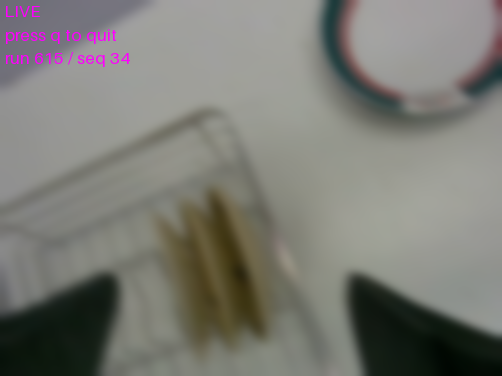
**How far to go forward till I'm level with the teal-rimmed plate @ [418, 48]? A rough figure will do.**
32 centimetres

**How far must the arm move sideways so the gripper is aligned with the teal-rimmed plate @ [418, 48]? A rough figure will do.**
Right 18 centimetres

